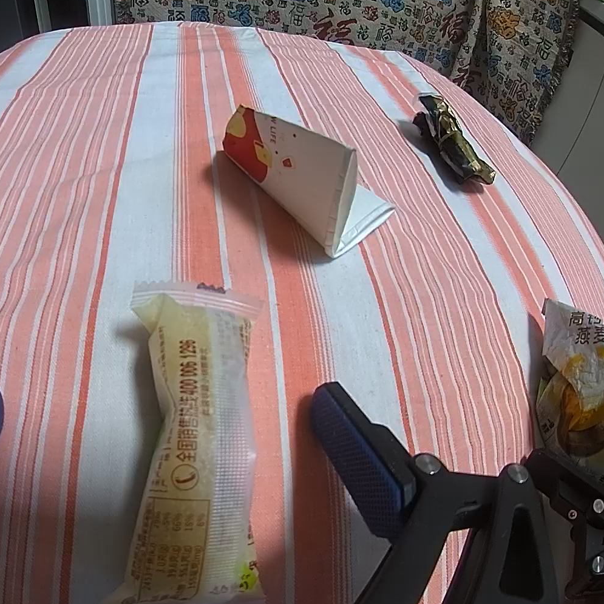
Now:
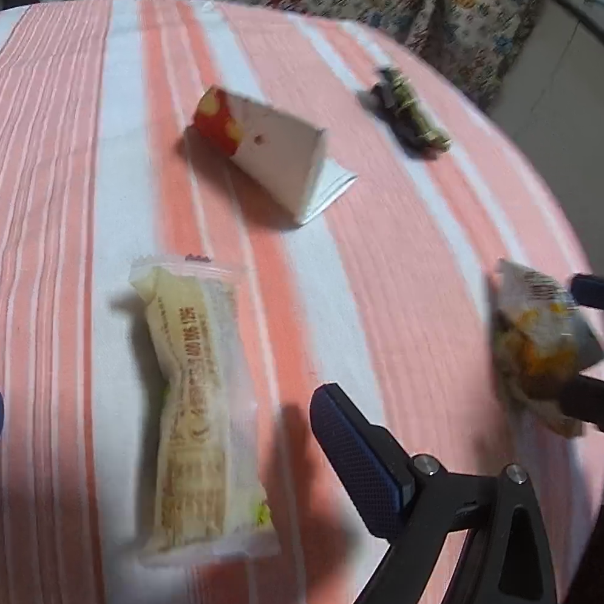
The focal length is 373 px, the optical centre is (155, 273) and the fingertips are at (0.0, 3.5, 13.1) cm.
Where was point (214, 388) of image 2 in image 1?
[207, 432]
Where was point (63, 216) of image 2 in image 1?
[78, 236]
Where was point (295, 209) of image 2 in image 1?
[326, 240]
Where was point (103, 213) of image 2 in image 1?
[120, 235]
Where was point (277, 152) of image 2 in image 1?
[306, 175]
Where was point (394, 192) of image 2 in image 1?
[434, 226]
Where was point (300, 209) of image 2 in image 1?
[331, 241]
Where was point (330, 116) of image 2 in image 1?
[369, 146]
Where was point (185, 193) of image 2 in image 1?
[209, 219]
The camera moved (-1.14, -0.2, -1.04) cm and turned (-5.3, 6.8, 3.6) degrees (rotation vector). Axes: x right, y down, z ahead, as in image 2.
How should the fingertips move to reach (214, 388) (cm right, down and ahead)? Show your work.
Same point in image 1: (207, 432)
Lens distortion: noticeable, but triangulation still works here
With the camera's turn undone = (207, 432) rotated by (5.3, -6.8, -3.6) degrees = (170, 389)
Parallax in x = 170 − 214 = -44 px
Pixels from centre = 170 − 155 = 15 px
Depth = (focal length × move right − pixels from centre × move ahead) ÷ parallax = (373 × (-1.14) − 15 × (-1.04)) ÷ (-44) = (-425.22 − (-15.6)) ÷ (-44) = -409.62 ÷ (-44) = 9.3 cm
Right of the camera = (x − centre x) × depth ÷ focal length = (214 − 155) × 9.3 ÷ 373 = 1.5 cm
Down from the camera = (y − centre y) × depth ÷ focal length = (388 − 273) × 9.3 ÷ 373 = 2.9 cm
From the fingertips = (right, down, depth) − fingertips = (1.5, 2.9, 9.3) − (0.0, 3.5, 13.1) = (1.5, -0.6, -3.8) cm
Between the fingers? maybe
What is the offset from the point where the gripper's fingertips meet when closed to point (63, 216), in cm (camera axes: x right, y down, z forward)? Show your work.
Same point in image 1: (78, 236)
Lens distortion: small
With the camera's turn undone = (78, 236) rotated by (5.3, -6.8, -3.6) degrees = (26, 205)
Parallax in x = 26 − 63 = -37 px
Pixels from centre = 26 − 155 = -129 px
Depth = (focal length × move right − pixels from centre × move ahead) ÷ parallax = (373 × (-1.14) − (-129) × (-1.04)) ÷ (-37) = (-425.22 − 134.16) ÷ (-37) = -559.38 ÷ (-37) = 15.1 cm
Right of the camera = (x − centre x) × depth ÷ focal length = (63 − 155) × 15.1 ÷ 373 = -3.7 cm
Down from the camera = (y − centre y) × depth ÷ focal length = (216 − 273) × 15.1 ÷ 373 = -2.3 cm
From the fingertips = (right, down, depth) − fingertips = (-3.7, -2.3, 15.1) − (0.0, 3.5, 13.1) = (-3.7, -5.8, 2.0) cm
Between the fingers? no
